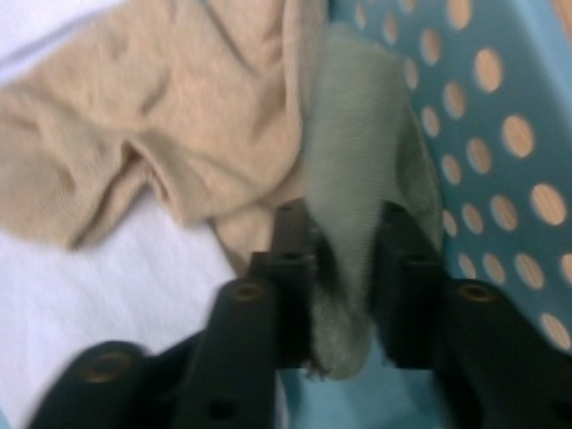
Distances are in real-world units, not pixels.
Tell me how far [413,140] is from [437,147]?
0.011m

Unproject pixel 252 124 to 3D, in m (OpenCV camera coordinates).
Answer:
(-0.011, -0.031, 0.134)

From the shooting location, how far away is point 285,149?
13.3cm

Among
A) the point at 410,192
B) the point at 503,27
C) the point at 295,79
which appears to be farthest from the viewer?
the point at 295,79

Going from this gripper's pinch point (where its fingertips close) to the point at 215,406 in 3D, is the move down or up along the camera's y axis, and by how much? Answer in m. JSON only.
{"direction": "down", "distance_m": 0.018}

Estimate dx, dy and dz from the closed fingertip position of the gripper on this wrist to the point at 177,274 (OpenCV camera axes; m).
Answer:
(-0.048, 0.013, 0.014)

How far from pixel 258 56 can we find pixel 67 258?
92mm

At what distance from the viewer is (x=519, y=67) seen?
0.231ft

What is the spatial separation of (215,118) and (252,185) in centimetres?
2.6

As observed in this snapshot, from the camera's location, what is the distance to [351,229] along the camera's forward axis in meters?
0.089

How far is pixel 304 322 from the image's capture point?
0.078 m

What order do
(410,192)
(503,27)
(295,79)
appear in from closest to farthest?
(503,27) < (410,192) < (295,79)

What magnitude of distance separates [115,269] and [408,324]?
0.300 feet

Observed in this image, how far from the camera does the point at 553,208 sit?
7.5 cm

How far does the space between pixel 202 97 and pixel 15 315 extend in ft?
0.294

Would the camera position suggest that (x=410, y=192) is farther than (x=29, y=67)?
No

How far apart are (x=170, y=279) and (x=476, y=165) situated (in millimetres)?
96

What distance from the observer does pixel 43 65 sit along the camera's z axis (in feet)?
0.459

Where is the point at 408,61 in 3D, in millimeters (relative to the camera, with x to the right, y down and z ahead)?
(29, -36, 90)

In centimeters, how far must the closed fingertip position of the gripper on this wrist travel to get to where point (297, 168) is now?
3.2

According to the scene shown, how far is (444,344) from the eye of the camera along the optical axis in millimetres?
67

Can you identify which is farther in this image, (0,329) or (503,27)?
(0,329)

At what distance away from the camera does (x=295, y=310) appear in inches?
3.03

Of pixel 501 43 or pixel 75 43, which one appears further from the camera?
pixel 75 43

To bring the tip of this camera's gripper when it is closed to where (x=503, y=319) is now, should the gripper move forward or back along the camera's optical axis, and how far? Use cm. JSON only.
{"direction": "back", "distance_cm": 5.0}

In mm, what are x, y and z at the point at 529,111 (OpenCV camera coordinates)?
(47, -20, 72)

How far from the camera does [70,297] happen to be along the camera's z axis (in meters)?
0.121
